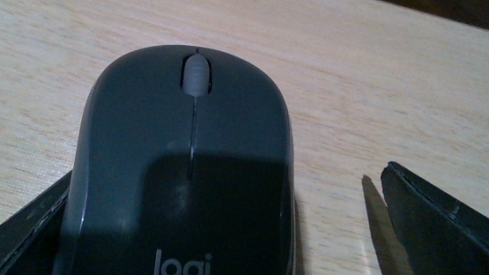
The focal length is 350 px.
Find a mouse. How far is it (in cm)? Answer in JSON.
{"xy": [184, 145], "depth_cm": 7.8}
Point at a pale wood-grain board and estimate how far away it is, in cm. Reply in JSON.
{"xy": [13, 57], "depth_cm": 11.8}
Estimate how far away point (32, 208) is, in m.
0.077
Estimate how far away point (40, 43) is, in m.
0.122
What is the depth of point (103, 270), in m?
0.065
